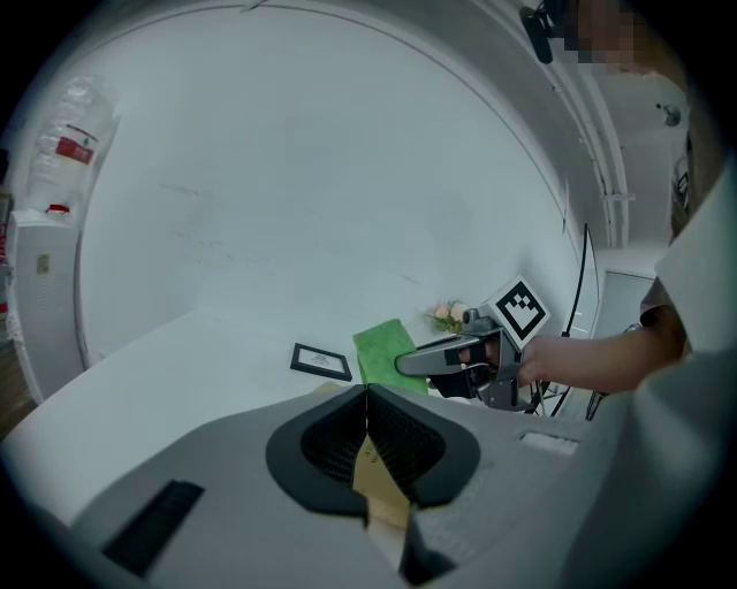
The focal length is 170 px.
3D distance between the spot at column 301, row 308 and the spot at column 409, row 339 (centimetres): 34.0
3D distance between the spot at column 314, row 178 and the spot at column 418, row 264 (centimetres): 40.1
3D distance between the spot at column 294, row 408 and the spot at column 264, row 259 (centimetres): 44.4
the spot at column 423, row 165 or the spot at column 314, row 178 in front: spot at column 314, row 178
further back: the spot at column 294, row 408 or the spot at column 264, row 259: spot at column 264, row 259
